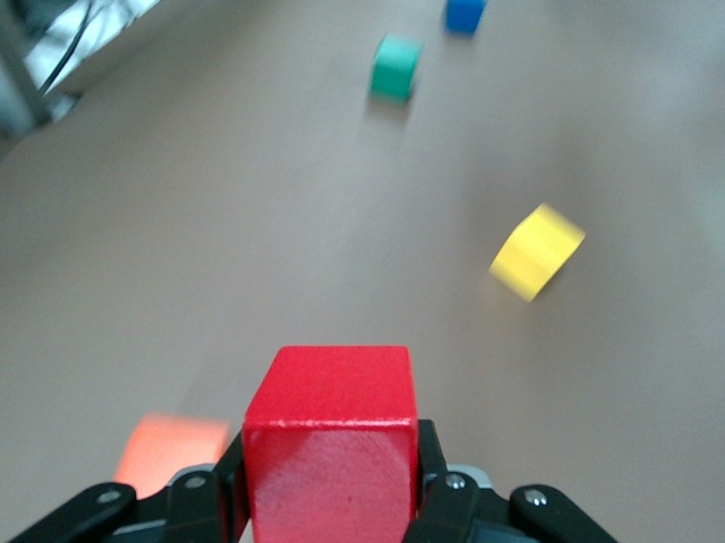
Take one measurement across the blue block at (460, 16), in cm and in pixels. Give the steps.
True size ≈ 5.0 cm
Opposite edges: (446, 16), (480, 16)
Size in the image = 480 − 446 = 34 px
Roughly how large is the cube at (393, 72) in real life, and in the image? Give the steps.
True size ≈ 7.0 cm
Opposite edges: (387, 97), (402, 38)
Size in the image = √((402 − 387)² + (97 − 38)²) = 61 px
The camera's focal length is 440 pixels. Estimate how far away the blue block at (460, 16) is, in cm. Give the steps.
Distance = focal length × true size / size in the image = 440 × 5.0 / 34 = 64.7 cm
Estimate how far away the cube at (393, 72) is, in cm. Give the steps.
Distance = focal length × true size / size in the image = 440 × 7.0 / 61 = 50.5 cm
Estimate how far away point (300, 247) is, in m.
0.387
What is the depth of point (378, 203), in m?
0.432
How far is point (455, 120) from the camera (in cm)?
53.0
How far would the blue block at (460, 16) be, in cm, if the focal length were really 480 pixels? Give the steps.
Distance = focal length × true size / size in the image = 480 × 5.0 / 34 = 70.6 cm
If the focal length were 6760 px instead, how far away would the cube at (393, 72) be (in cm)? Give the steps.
Distance = focal length × true size / size in the image = 6760 × 7.0 / 61 = 775.7 cm
